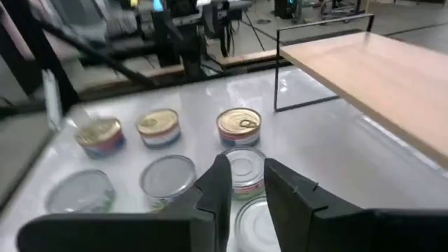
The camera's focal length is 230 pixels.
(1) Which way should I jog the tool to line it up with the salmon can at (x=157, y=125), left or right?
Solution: left
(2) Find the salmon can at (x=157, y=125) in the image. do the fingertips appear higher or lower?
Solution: lower
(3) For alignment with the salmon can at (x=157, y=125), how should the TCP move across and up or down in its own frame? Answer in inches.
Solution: 5.9 inches to the left, then 4.0 inches down
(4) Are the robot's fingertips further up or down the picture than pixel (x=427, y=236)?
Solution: up
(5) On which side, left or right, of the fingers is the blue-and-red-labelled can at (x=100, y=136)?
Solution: left
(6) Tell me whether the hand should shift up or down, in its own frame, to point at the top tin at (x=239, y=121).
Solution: down
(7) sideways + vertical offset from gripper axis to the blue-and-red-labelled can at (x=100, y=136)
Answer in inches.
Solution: 10.2 inches to the left, then 4.6 inches down
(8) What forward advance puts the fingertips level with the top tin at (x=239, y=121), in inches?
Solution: 12.4 inches
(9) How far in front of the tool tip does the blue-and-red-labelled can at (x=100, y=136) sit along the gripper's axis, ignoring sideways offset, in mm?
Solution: 309 millimeters
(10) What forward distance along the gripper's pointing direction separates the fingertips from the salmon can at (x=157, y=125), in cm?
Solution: 33.0 centimeters
